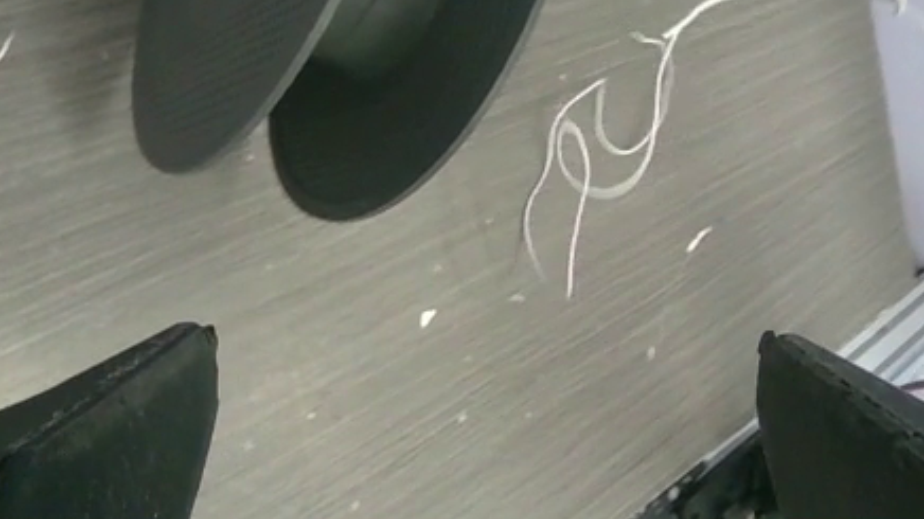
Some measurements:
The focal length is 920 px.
What is the fingertip distance to the black perforated spool located at (365, 132)?
(A) 77 cm (B) 20 cm (C) 31 cm (D) 49 cm
Answer:
(B)
